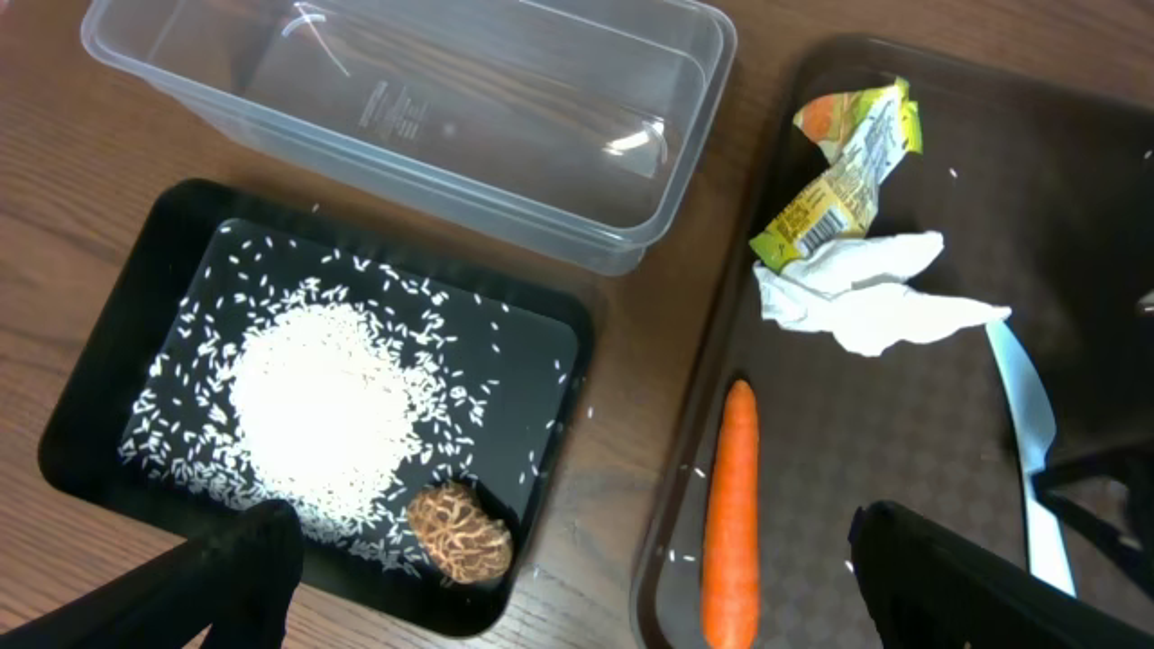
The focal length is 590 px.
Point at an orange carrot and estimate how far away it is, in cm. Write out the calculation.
Position in the image: (731, 585)
Opposite edges: (707, 514), (756, 514)
Apparent size = 756 - 707 = 49 px
True size ≈ 2.6 cm
Depth = focal length * true size / apparent size = 590 * 2.6 / 49 = 31.3 cm
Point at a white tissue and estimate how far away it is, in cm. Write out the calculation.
Position in the image: (839, 291)
Opposite edges: (867, 241), (893, 344)
Apparent size = sqrt((893 - 867)^2 + (344 - 241)^2) = 106 px
True size ≈ 6.0 cm
Depth = focal length * true size / apparent size = 590 * 6.0 / 106 = 33.4 cm
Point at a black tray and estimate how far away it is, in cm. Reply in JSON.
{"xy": [85, 471], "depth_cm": 33.9}
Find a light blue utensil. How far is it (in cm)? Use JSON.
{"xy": [1032, 413], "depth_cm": 33.9}
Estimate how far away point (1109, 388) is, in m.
0.340
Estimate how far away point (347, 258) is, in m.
0.371
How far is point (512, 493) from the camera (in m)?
0.338
